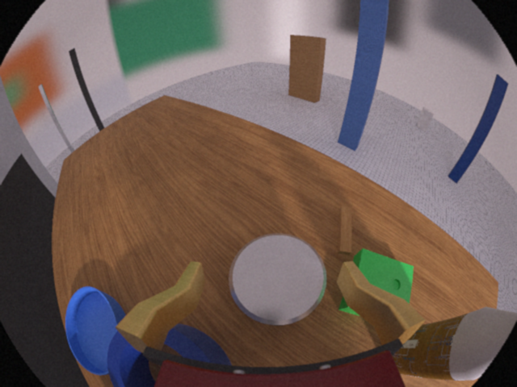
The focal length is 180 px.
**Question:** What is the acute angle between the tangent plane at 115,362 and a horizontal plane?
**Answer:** About 1 degree.

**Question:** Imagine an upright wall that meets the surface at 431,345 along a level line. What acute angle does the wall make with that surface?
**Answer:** About 0 degrees.

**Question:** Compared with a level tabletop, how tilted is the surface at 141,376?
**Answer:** About 90 degrees.

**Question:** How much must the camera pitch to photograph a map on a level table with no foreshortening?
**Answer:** About 40 degrees.

